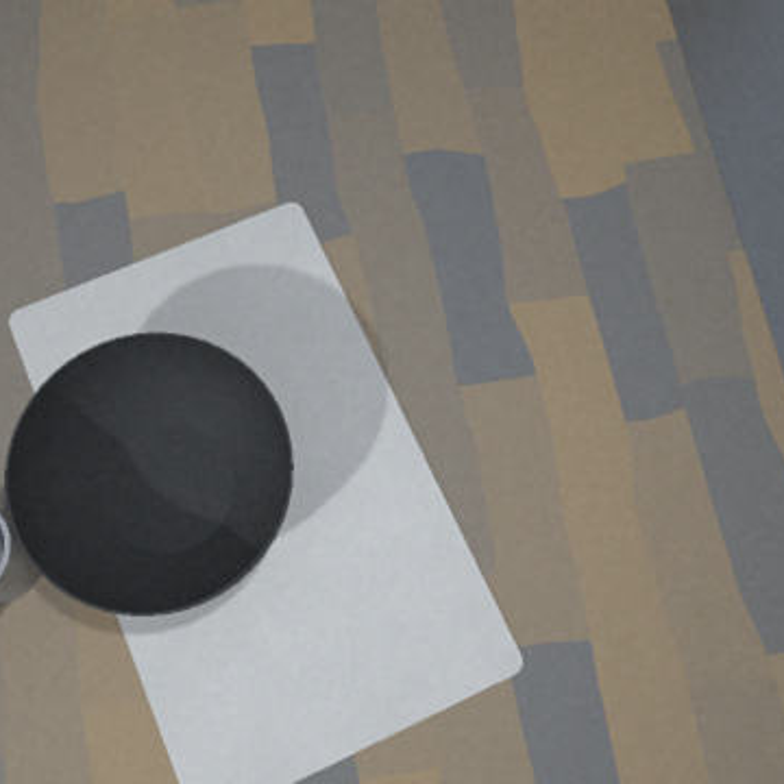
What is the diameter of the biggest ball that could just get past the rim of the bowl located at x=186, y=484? 18.0 centimeters
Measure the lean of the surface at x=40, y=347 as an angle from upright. 90°
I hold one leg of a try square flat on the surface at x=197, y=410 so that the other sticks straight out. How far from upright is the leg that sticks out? 37°
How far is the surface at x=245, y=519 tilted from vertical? 50°
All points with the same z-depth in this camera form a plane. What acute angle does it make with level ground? 17°
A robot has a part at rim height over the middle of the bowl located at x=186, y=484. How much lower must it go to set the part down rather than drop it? 7.4 centimeters
